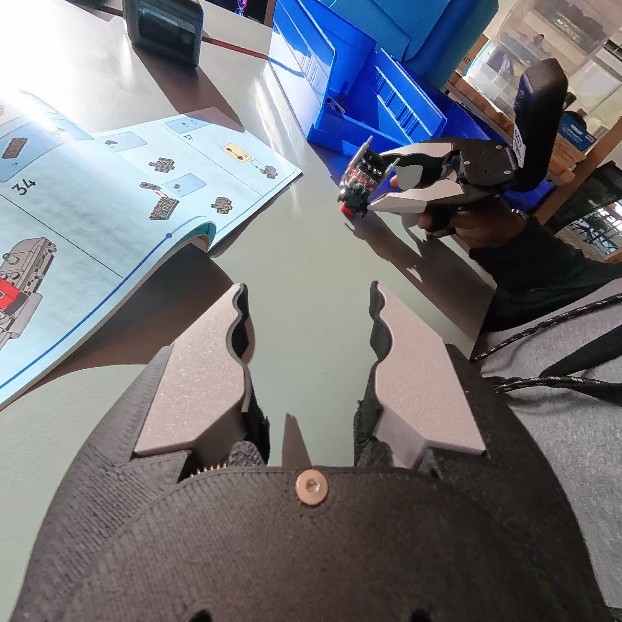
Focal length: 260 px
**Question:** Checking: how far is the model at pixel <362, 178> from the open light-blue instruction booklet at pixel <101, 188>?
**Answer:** approx. 25.6cm

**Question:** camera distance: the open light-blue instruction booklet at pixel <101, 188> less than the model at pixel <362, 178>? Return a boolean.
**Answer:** true

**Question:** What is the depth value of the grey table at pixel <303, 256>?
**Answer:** approx. 24.5cm

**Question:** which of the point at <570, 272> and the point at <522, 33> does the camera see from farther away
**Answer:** the point at <522, 33>

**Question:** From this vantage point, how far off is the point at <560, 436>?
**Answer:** approx. 18.2cm

